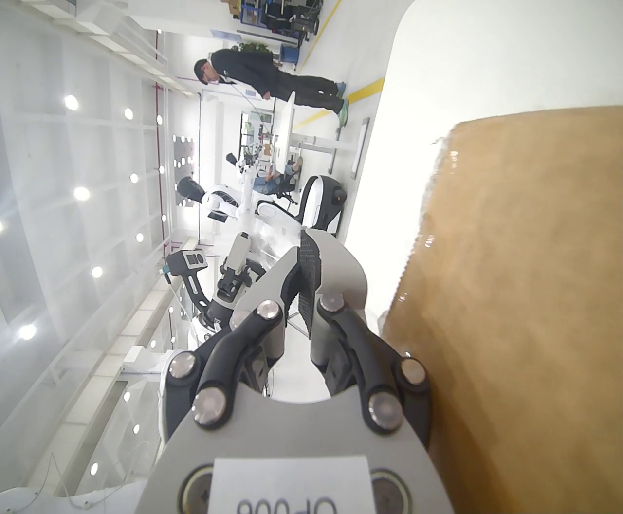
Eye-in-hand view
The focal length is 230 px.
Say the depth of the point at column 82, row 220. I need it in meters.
4.07
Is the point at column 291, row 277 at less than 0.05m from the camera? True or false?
false
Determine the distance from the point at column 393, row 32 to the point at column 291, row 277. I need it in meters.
2.11
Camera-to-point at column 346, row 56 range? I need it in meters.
2.33
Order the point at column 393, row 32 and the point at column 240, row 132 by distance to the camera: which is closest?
point at column 393, row 32
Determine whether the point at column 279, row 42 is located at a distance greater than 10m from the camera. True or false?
false
